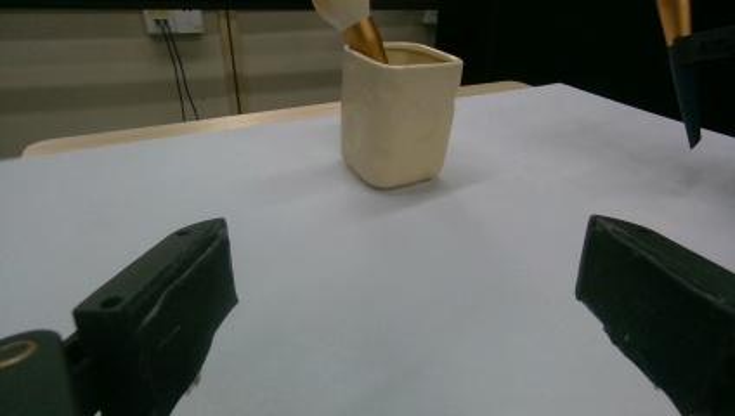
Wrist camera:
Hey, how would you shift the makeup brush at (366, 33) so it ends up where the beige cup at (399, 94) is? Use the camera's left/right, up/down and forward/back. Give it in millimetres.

25 mm right, 55 mm down, 19 mm back

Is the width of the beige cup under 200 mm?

yes

